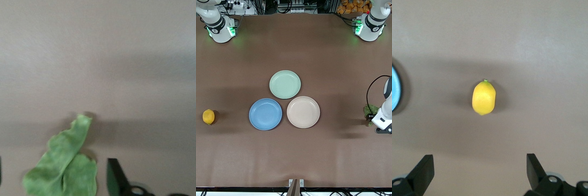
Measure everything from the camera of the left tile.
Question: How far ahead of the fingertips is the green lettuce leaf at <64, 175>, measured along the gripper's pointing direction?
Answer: About 0.105m.

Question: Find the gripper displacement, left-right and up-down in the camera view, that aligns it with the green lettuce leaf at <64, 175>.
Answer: You'd go 0.007m right and 0.057m down.

